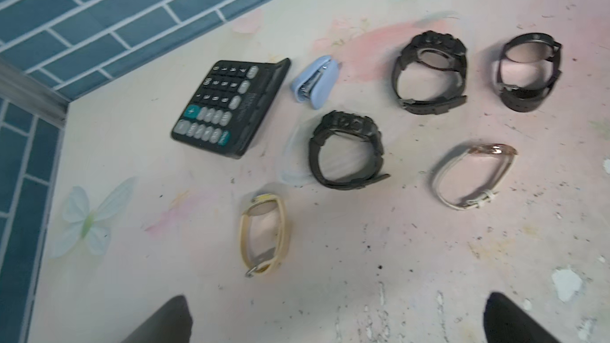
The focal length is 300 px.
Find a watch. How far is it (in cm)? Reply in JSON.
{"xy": [338, 122], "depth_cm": 28.0}
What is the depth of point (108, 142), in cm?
39.7
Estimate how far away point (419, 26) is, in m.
0.358
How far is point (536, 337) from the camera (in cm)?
7.0
